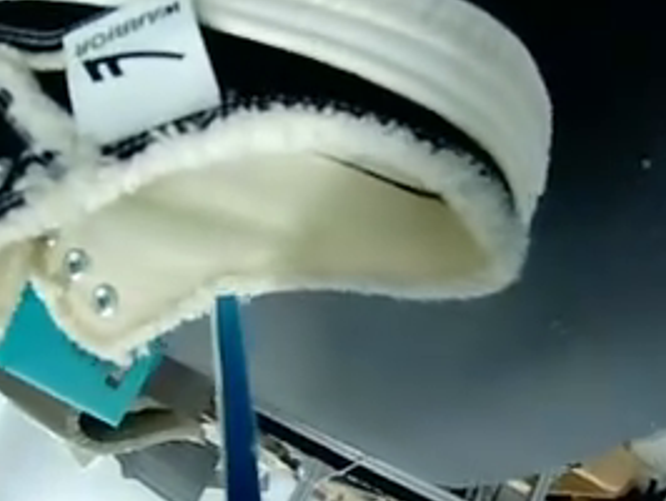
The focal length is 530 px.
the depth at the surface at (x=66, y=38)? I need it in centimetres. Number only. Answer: 11.5
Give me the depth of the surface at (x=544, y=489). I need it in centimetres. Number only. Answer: 126.6
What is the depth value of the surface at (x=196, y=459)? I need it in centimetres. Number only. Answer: 301.4
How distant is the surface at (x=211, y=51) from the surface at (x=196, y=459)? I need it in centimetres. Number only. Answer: 329.9
